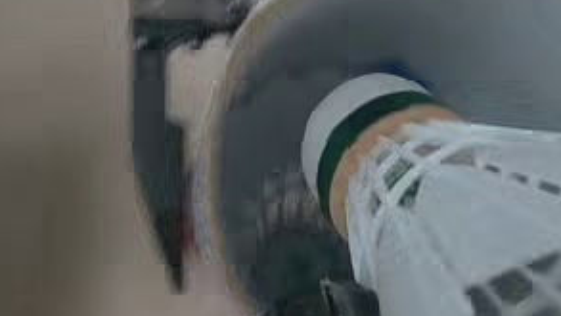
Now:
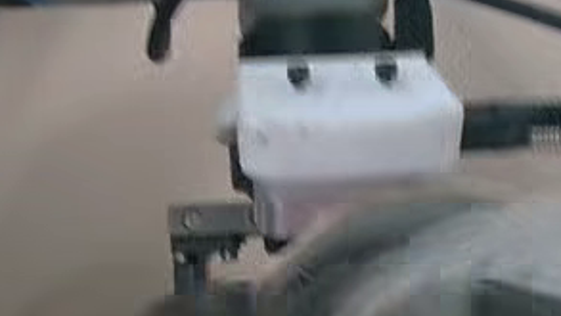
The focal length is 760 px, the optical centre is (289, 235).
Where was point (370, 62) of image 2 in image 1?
out of view
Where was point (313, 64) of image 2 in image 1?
out of view
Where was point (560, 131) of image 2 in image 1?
out of view
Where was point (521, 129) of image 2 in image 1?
out of view
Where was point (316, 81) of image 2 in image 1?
out of view
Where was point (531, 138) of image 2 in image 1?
out of view
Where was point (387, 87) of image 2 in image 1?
out of view
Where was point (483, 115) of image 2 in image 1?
out of view
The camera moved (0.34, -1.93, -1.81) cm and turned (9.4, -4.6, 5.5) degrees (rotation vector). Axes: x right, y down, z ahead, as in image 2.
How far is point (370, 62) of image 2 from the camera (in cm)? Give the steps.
In image 1: out of view, so can't triangulate
Depth ≈ 18.4 cm
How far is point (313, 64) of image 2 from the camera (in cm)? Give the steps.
In image 1: out of view, so can't triangulate
Depth ≈ 18.5 cm
